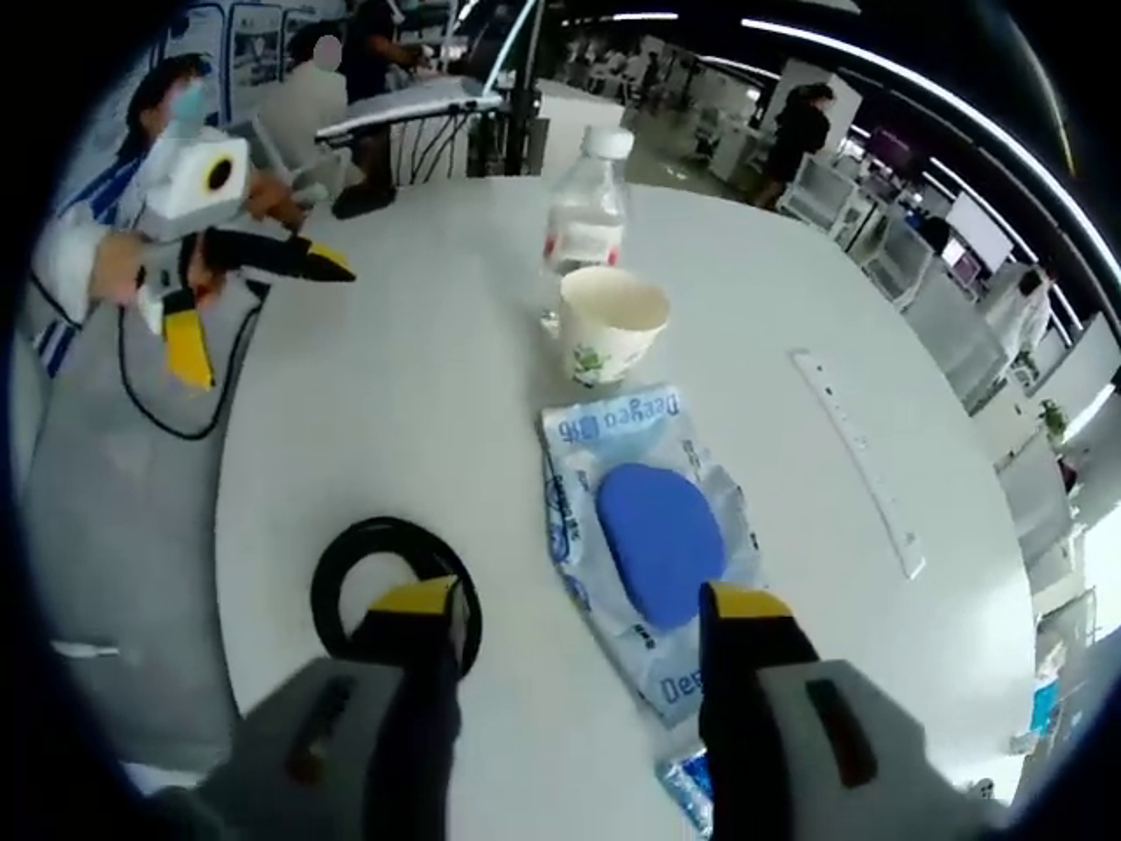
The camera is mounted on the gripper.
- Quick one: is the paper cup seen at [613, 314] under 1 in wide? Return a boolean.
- False
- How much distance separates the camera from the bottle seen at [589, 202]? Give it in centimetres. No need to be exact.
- About 21 cm
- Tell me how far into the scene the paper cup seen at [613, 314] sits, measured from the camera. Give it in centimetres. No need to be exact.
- About 24 cm
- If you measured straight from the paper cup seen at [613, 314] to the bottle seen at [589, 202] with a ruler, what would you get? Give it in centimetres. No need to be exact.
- About 8 cm
